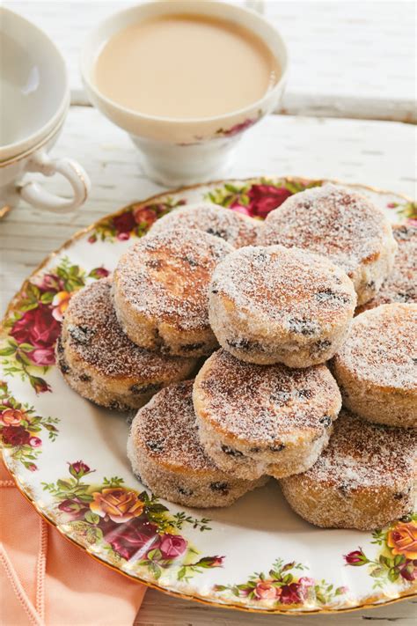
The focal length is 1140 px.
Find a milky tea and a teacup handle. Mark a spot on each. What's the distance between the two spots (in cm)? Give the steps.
Milky tea: pixel (185, 67), depth ≈ 59.0 cm
Teacup handle: pixel (50, 170), depth ≈ 52.1 cm
Gap in the image plane ≈ 8.6 cm
Depth gap = 59.0 - 52.1 = 6.9 cm
Straight-line distance = √(gap in the image plane² + depth gap²) = √(8.6² + 6.9²) = 11.0 cm
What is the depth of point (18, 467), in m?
0.431
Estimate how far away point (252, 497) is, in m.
0.440
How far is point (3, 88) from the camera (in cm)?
58.5
